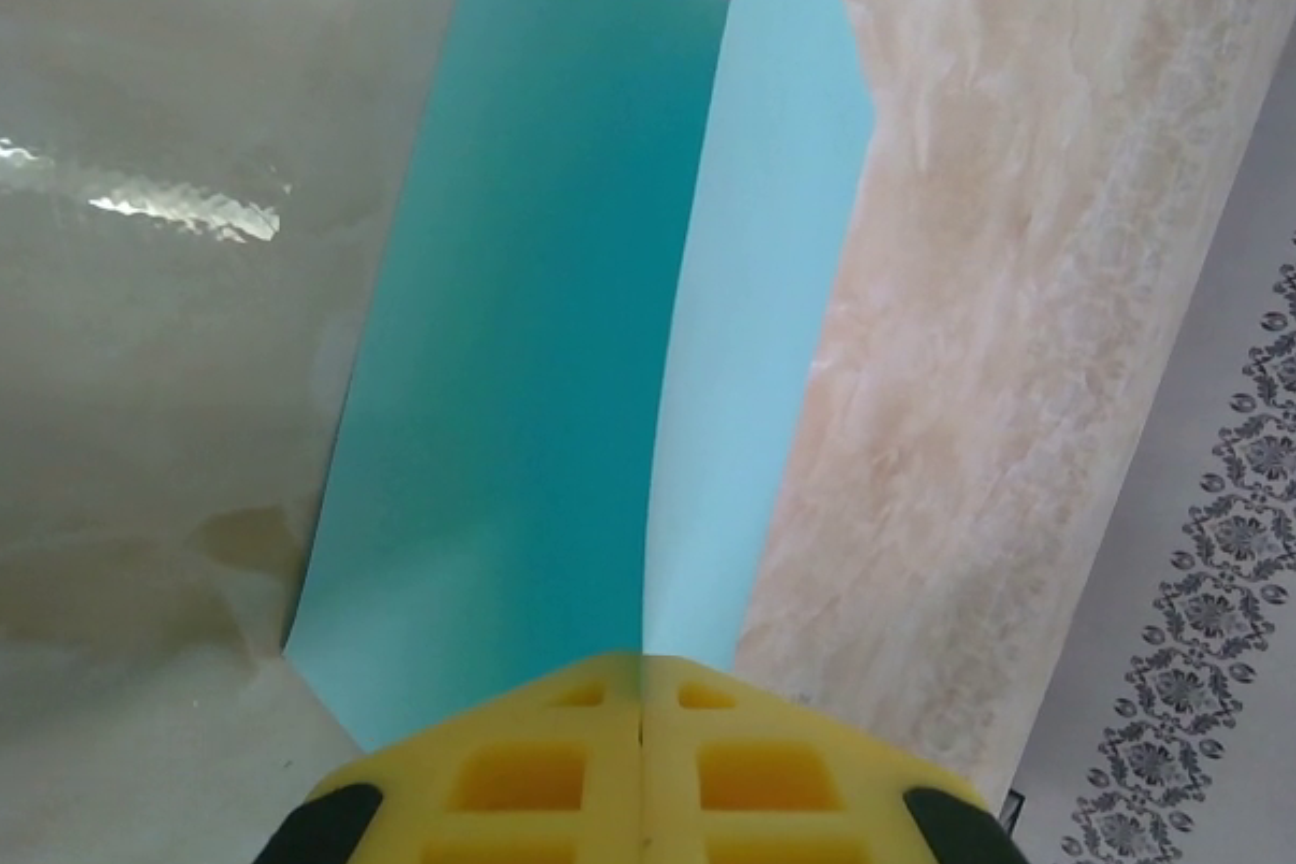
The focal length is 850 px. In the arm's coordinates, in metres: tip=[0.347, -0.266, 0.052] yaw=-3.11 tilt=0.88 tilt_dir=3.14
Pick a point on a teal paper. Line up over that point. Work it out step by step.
Teal paper: at (480, 551)
Spot straight below the gripper: (455, 574)
Offset right in the picture ≈ 0.004 m
Offset up in the picture ≈ 0.002 m
Picture right, in the arm's axes = (cos(yaw), sin(yaw)) = (cos(-3.11), sin(-3.11)) = (-1.000, -0.032)
Picture up, in the arm's axes = (-sin(yaw), cos(yaw)) = (0.032, -1.000)
Move = offset right × picture right + offset up × picture up = 0.004 × (-1.000, -0.032) + 0.002 × (0.032, -1.000) = (-0.004, -0.002) m
Goal = tip + move = (0.347, -0.266) + (-0.004, -0.002) = (0.343, -0.268) m
Length of the move = √((-0.004)² + (-0.002)²) = 0.004 m
Lined up already (within 0.02 m)? 0.004 < 0.02, so yes
